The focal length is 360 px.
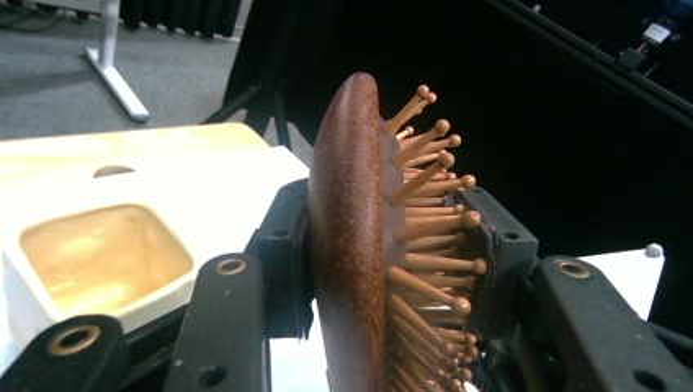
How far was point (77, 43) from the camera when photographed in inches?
63.39

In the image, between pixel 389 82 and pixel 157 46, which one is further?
pixel 157 46

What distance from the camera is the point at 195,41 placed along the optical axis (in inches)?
86.06

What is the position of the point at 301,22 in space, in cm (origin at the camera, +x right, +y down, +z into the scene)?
(-16.4, -63.9, 129.4)

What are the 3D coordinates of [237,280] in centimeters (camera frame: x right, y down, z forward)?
(-2.1, 1.6, 6.9)

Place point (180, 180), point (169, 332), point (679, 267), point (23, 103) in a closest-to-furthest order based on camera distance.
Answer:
point (169, 332)
point (180, 180)
point (679, 267)
point (23, 103)

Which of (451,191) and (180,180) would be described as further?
(180,180)

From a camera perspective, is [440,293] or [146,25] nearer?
[440,293]

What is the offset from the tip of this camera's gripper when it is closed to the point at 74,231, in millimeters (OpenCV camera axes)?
(-181, 20, 110)

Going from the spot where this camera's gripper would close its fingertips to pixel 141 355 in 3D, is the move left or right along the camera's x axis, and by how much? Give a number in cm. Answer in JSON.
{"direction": "left", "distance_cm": 4.6}

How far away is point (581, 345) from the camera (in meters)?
0.055

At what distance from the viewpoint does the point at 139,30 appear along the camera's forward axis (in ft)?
6.466

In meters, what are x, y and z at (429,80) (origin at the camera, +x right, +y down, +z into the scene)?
(0.265, -0.371, 1.136)

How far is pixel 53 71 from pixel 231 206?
151.2 cm

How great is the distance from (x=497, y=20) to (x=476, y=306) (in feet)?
3.563

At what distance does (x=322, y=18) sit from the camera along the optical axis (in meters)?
1.321

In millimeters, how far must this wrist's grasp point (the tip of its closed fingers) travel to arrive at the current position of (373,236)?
37

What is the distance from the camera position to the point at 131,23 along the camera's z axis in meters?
1.940

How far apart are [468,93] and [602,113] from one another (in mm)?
347

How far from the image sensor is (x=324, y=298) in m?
0.078

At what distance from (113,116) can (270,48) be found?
66.9 centimetres

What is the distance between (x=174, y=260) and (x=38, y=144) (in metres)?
0.290

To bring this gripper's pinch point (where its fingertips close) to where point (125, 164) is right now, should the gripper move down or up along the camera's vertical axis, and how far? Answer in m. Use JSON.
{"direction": "up", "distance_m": 0.041}

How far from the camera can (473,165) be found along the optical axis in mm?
1107

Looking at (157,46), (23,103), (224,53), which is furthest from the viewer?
(224,53)

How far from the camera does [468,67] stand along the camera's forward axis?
1.051 m
